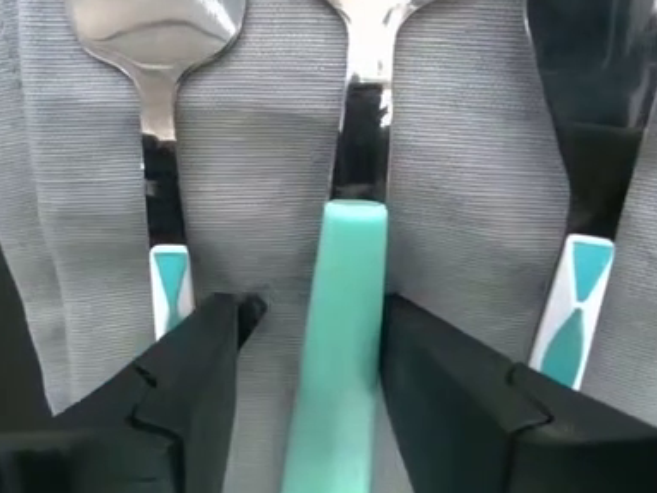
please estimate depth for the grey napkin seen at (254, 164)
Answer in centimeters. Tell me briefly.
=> Looks like 9.4 centimetres.
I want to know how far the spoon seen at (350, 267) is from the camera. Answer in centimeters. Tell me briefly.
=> Approximately 9.4 centimetres.
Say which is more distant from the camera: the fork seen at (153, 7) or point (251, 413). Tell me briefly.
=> Point (251, 413) lies farther out.
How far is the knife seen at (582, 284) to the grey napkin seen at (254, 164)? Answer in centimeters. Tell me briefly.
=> 5.8 centimetres or so.
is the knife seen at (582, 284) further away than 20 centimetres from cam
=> nope
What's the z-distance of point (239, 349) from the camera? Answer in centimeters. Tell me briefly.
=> Somewhere near 10.5 centimetres.
